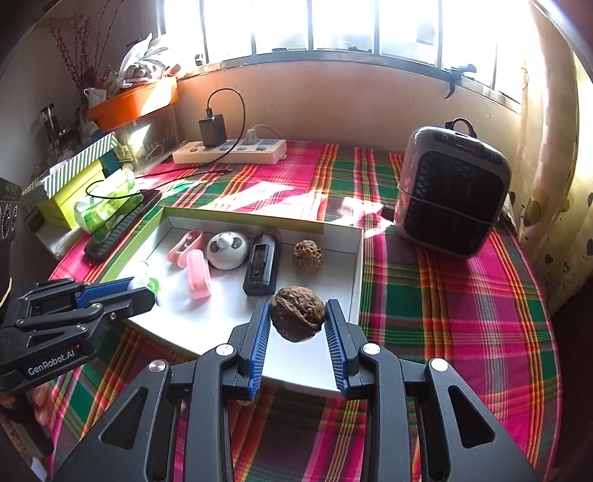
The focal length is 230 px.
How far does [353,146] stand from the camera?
0.461 meters

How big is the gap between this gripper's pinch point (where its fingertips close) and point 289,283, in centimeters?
8.0

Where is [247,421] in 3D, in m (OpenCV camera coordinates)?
(-0.034, 0.123, 0.126)

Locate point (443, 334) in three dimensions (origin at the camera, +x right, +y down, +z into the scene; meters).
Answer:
(0.132, 0.077, 0.161)

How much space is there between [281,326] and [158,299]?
0.158m

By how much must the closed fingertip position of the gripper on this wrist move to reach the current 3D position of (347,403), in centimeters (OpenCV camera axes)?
(3.7, 7.4, 0.4)

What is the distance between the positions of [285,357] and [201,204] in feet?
0.820

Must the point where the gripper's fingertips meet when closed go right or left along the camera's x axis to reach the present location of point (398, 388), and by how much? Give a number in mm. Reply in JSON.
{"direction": "right", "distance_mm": 32}

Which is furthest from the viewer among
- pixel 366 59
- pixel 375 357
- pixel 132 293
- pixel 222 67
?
pixel 222 67

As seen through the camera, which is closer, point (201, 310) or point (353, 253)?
point (201, 310)

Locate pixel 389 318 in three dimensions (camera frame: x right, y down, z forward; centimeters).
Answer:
(8.2, 6.0, 18.0)

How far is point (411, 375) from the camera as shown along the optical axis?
0.065 m

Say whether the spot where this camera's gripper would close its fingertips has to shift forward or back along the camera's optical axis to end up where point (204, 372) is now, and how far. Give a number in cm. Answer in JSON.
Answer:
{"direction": "back", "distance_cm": 6.4}

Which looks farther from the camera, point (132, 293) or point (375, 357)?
point (132, 293)

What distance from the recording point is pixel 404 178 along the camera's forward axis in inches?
8.06

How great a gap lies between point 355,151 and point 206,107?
1.331 ft

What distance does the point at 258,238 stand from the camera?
0.726 ft

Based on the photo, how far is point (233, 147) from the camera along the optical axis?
0.390 m

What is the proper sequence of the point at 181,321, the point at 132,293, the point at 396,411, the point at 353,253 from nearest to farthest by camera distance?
the point at 396,411 < the point at 132,293 < the point at 181,321 < the point at 353,253

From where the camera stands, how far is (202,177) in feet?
1.265

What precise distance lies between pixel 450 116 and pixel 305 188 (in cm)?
36.7

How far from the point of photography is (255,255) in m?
0.207

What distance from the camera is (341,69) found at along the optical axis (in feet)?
1.189

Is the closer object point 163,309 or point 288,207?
point 163,309

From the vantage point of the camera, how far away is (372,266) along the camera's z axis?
0.222m

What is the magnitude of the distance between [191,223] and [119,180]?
0.743ft

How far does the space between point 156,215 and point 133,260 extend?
63mm
